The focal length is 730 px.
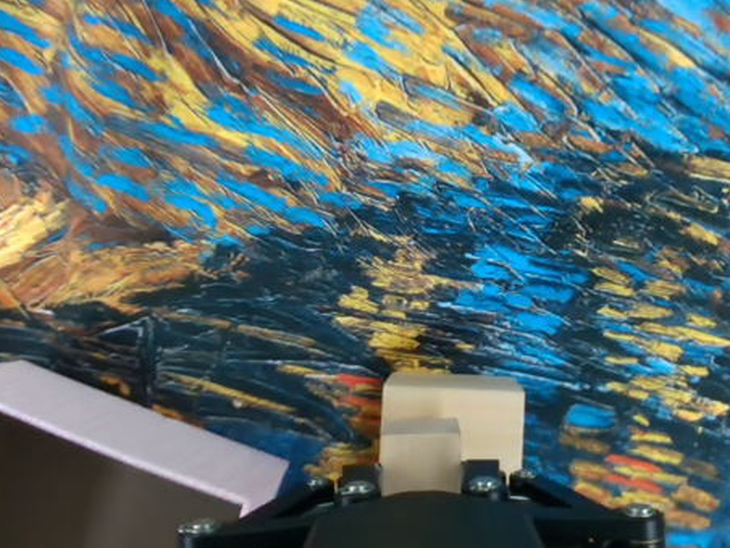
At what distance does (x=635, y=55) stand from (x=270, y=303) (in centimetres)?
22.0

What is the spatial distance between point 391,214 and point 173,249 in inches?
4.39

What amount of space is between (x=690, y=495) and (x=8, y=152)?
38.2cm

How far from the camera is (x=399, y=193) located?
36.7 cm

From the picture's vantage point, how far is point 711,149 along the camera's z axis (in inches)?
13.77

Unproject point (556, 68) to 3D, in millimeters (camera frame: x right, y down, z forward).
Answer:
(95, -102, 360)

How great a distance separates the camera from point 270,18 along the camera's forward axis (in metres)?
0.377

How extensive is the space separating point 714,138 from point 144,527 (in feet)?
1.119

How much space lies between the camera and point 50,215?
38.6 cm

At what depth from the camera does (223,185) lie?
0.379 m

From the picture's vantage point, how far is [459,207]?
36.3cm

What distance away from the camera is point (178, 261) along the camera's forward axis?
1.243 ft

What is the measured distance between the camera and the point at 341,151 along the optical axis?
1.219 ft

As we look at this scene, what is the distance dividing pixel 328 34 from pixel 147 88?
9.5cm

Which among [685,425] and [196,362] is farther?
[196,362]

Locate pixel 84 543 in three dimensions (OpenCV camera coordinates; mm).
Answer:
(-138, 134, 373)

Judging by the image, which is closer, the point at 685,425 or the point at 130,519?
the point at 685,425

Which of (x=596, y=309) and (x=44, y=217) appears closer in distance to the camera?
(x=596, y=309)

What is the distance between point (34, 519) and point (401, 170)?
251 mm

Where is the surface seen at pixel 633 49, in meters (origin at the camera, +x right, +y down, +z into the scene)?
(0.133, -0.111, 0.356)

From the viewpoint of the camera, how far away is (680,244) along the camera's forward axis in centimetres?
34.9
